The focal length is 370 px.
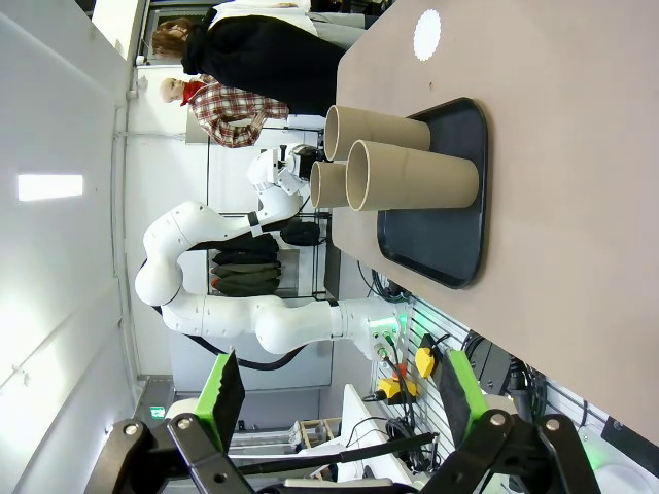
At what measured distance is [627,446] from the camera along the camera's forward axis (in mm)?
309

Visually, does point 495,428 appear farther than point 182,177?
No

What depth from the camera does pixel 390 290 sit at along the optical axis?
999 millimetres

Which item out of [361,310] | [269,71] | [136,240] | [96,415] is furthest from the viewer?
[136,240]

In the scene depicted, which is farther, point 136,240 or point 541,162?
point 136,240

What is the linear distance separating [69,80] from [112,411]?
332.1 cm

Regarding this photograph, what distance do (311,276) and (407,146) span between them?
394.9 cm

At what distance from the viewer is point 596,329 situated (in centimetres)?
27.6

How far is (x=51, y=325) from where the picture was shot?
226.2 cm

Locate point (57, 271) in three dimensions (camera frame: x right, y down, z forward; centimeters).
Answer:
(-219.2, 11.9, 242.0)

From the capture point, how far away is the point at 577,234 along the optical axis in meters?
0.303

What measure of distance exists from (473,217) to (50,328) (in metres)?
2.977

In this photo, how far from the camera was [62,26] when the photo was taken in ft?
6.476

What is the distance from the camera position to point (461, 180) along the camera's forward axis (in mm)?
444

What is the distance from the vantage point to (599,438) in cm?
36.3

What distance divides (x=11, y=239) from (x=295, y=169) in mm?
2191

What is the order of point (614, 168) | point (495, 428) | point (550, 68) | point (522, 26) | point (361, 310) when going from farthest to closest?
point (361, 310)
point (522, 26)
point (550, 68)
point (614, 168)
point (495, 428)

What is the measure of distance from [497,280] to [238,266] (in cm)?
368.9

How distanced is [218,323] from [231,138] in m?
1.632

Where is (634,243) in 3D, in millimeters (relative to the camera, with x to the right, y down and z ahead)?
(253, -11, 237)

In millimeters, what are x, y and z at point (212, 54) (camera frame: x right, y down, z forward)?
(-621, -1063, 1691)

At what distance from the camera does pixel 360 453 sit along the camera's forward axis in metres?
0.629

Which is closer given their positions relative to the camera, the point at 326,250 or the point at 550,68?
the point at 550,68
